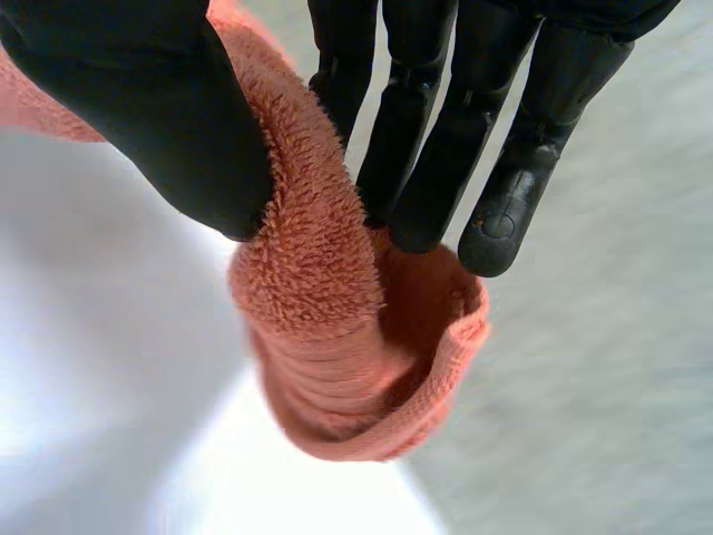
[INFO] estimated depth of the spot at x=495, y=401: 57.3 cm
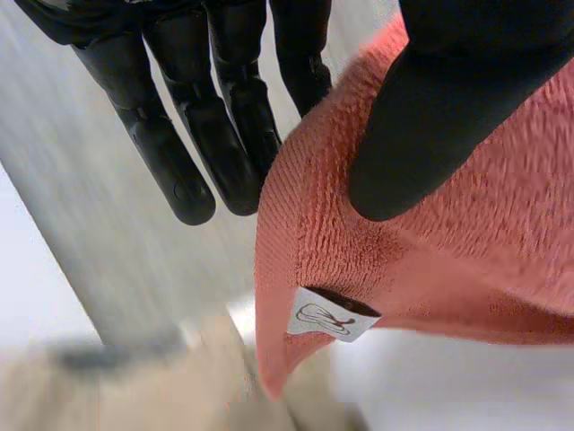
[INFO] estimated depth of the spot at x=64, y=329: 54.7 cm
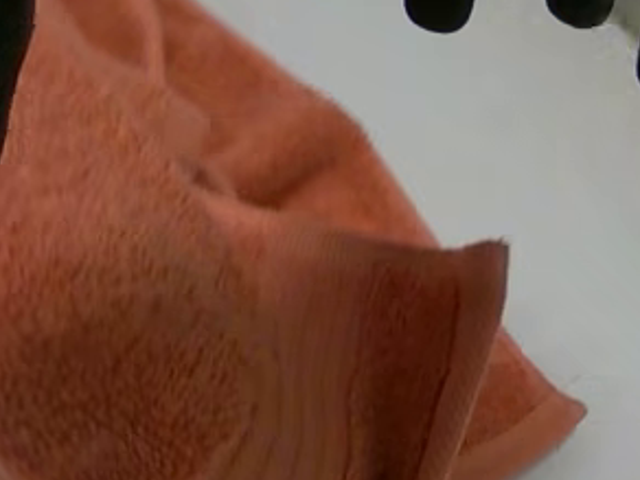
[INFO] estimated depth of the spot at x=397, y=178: 39.2 cm
